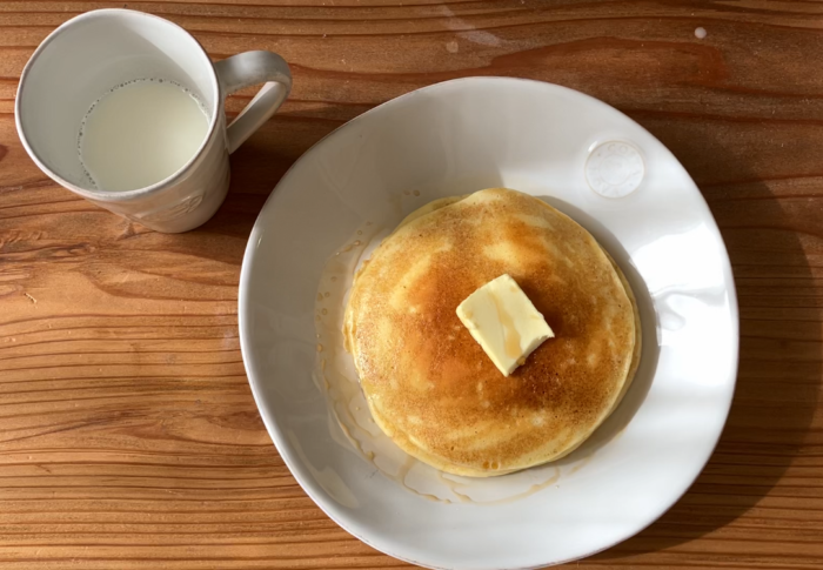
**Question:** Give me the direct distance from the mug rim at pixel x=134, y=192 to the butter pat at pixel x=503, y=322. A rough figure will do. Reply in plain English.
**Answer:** I get 165 mm.

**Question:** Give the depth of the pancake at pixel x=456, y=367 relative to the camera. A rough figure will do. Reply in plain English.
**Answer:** 396 mm, roughly.

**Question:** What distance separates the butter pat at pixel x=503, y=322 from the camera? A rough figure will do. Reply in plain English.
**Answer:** I'd say 386 mm.

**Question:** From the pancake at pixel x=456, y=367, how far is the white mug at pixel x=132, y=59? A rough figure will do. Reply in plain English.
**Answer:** About 201 mm, straight-line.

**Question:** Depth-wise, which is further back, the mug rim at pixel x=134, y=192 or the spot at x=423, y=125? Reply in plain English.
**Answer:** The spot at x=423, y=125 is the more distant one.

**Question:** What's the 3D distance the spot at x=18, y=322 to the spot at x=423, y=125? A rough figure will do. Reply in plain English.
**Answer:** Around 223 mm.

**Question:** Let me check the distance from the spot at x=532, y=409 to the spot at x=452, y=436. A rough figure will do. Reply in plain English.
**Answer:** About 39 mm apart.

